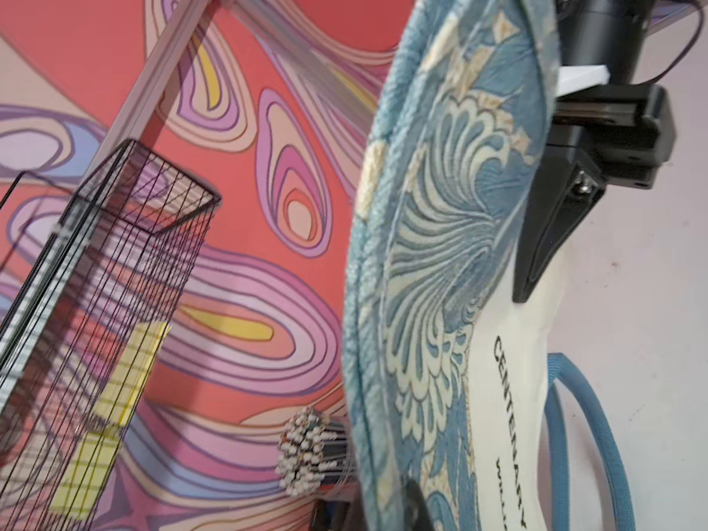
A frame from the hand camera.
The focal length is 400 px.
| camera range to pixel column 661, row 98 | 175 millimeters. |
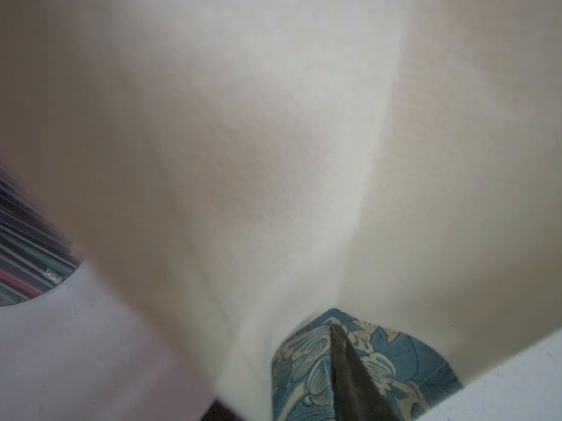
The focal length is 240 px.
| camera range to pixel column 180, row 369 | 189 millimeters. |
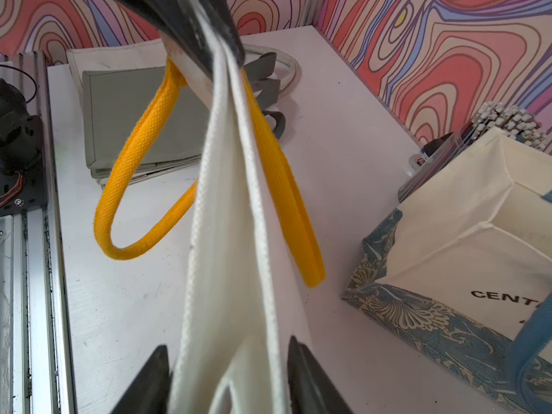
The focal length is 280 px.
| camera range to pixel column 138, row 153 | 130 millimeters. |
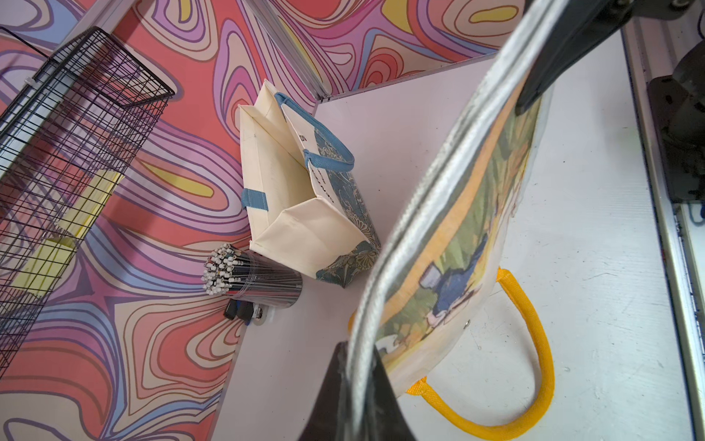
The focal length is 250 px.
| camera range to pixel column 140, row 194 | 453 millimeters. |
